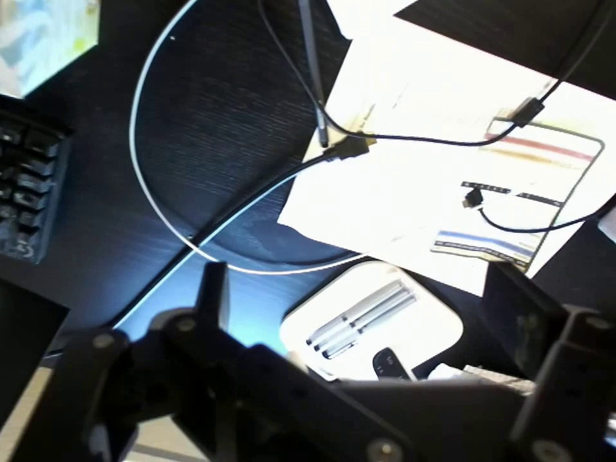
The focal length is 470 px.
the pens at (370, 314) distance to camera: 21.1 inches
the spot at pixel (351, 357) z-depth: 22.5 inches
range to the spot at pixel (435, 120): 16.7 inches
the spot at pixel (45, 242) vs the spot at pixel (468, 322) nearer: The spot at pixel (45, 242)
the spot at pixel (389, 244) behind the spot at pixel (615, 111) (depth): 3.1 inches
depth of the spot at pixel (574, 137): 17.1 inches
